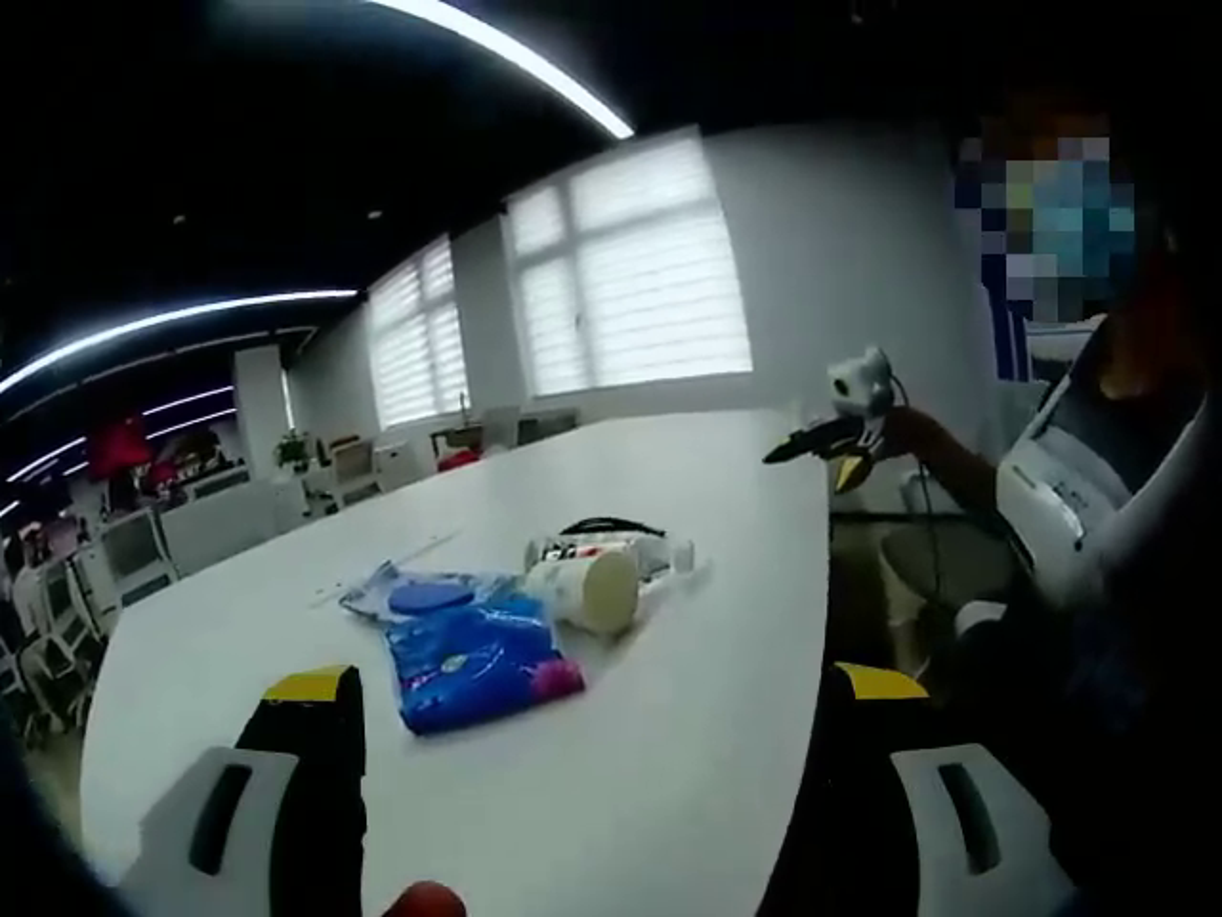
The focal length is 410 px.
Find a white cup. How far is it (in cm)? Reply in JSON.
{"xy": [587, 593], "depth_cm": 30.8}
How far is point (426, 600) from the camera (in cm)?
39.7
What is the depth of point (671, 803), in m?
0.17
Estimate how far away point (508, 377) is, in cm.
317.3
